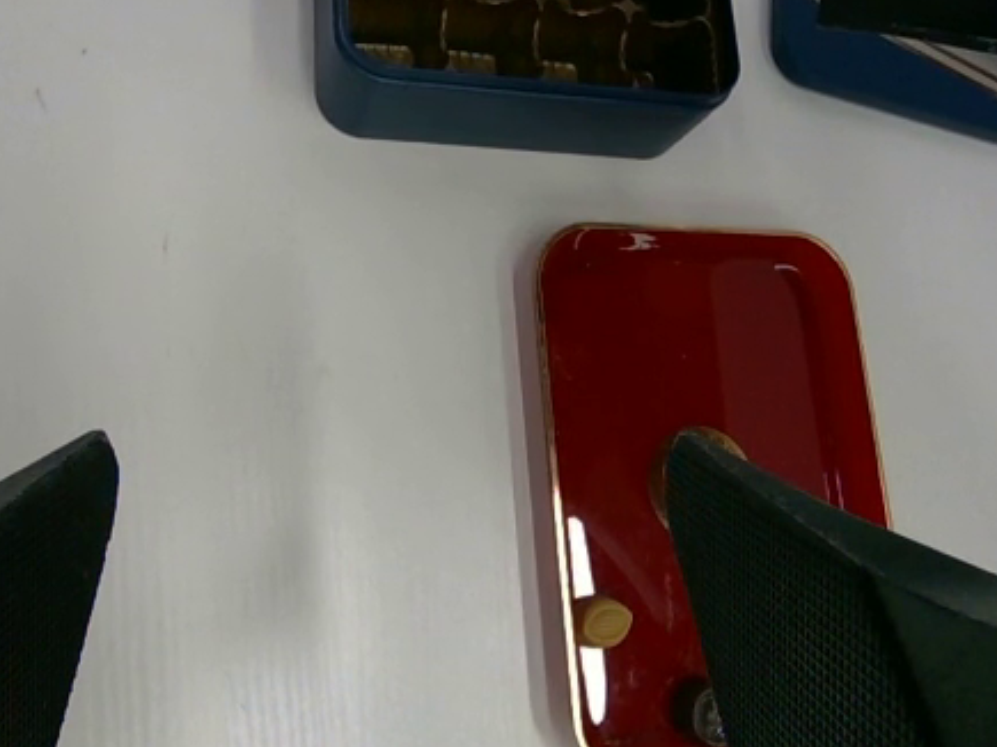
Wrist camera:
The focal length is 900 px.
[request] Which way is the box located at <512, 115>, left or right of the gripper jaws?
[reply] right
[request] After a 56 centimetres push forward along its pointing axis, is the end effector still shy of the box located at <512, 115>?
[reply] no
